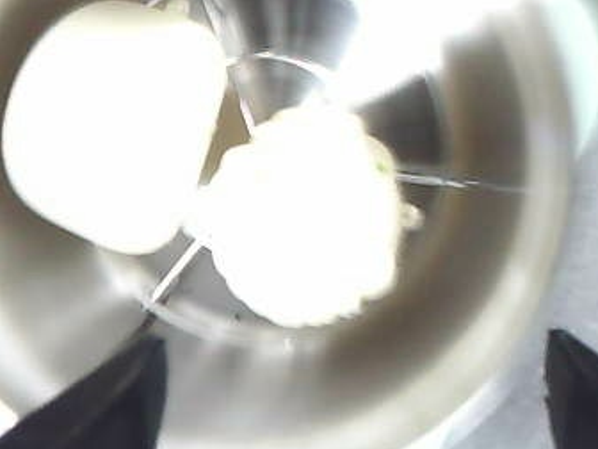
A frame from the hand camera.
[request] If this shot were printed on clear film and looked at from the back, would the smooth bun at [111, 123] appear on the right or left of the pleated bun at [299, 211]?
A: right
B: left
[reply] A
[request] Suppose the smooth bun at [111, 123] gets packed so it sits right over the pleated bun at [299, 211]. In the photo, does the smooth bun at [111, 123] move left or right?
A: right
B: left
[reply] A
